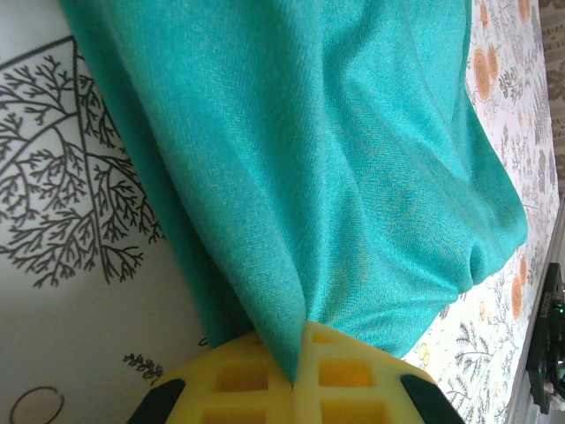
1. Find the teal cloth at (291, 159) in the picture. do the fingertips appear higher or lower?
lower
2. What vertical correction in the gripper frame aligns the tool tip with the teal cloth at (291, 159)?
up 1.8 inches
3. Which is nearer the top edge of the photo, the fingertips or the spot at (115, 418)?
the fingertips
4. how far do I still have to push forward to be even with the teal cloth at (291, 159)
0.6 inches
